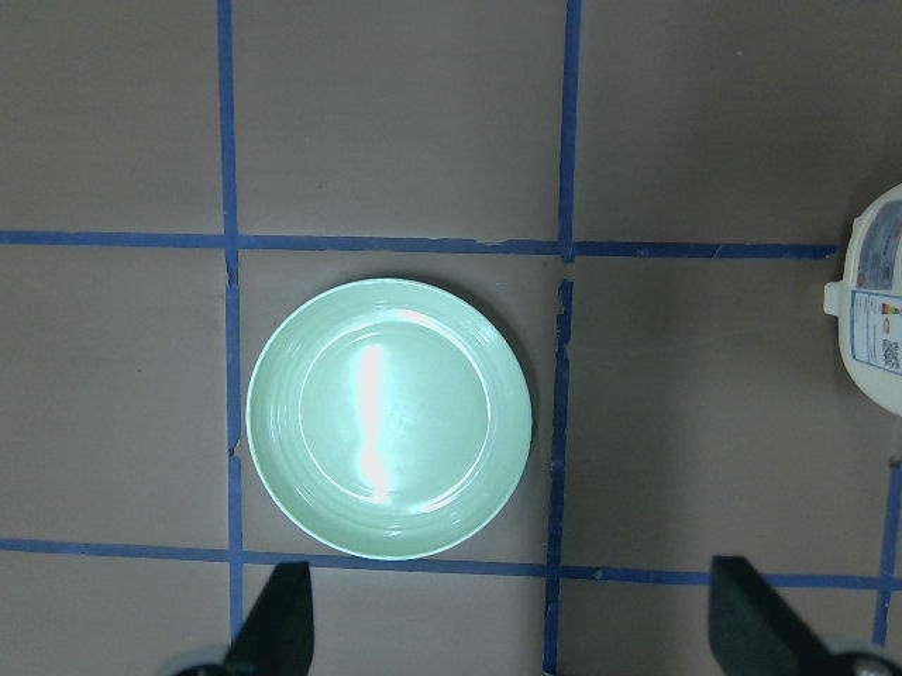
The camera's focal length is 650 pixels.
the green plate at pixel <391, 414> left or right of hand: left
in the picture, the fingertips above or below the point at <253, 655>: above
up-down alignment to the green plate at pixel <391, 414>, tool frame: down 3cm
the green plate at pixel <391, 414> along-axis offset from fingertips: 32cm
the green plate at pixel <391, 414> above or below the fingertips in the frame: above
